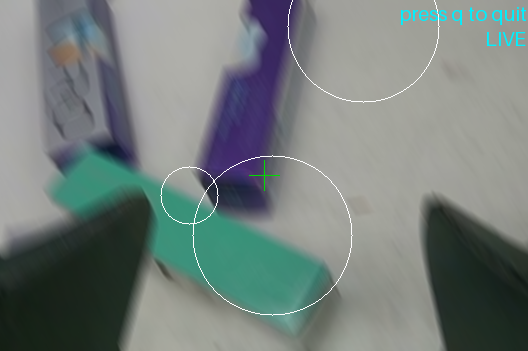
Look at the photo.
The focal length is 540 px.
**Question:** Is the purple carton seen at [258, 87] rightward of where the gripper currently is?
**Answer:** no

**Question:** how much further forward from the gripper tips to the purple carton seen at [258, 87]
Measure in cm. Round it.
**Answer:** 18

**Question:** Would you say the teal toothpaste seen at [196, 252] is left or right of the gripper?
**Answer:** left

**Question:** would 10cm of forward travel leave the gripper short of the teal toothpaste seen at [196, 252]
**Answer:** no

